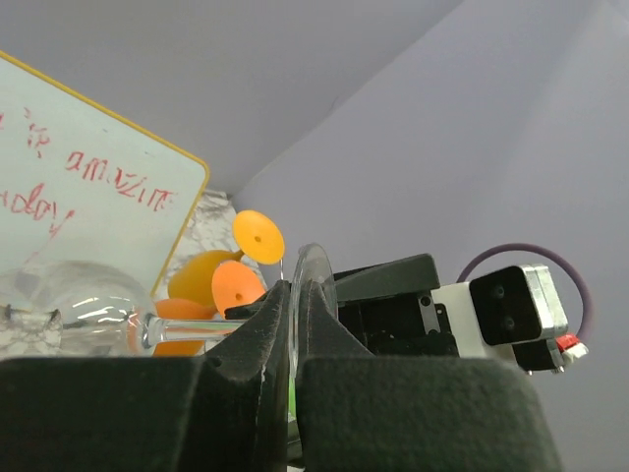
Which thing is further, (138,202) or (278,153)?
(278,153)

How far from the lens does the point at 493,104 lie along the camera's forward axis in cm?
79.6

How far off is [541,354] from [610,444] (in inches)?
26.79

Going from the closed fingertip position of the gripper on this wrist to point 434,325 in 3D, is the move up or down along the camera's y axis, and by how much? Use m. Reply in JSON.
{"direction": "down", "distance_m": 0.031}

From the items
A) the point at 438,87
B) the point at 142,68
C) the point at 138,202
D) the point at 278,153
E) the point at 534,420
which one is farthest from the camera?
the point at 278,153

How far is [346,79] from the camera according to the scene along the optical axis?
3.000ft

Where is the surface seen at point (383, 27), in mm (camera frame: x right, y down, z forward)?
(140, -454, 812)

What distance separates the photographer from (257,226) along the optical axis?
1.566ft

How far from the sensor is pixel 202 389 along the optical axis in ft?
0.133

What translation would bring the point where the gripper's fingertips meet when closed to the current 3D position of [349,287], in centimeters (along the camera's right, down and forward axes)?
(2.4, 0.7, 6.1)

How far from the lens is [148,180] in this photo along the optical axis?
0.595m

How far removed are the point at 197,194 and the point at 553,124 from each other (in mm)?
682

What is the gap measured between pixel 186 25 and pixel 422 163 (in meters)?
0.546

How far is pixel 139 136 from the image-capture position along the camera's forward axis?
0.566 m

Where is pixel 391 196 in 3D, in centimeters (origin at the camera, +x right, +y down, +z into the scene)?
(17.4, -10.5, 90.8)

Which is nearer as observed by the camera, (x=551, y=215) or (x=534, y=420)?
(x=534, y=420)

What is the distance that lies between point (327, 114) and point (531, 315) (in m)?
0.885

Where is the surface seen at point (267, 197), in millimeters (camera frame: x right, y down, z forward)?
(-143, -125, 1104)

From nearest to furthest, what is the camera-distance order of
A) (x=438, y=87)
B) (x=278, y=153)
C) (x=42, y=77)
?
(x=42, y=77)
(x=438, y=87)
(x=278, y=153)

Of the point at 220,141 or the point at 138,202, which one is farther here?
the point at 220,141

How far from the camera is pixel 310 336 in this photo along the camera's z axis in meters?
0.091

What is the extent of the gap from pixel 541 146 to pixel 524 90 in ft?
0.392

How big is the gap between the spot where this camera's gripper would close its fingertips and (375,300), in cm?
8.4

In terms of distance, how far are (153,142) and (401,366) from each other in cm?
62.7

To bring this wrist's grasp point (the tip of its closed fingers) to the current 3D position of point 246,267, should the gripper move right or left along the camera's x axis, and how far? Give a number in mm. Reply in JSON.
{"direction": "left", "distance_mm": 70}

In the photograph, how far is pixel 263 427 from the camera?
6.3 centimetres

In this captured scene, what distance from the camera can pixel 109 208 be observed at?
22.40 inches
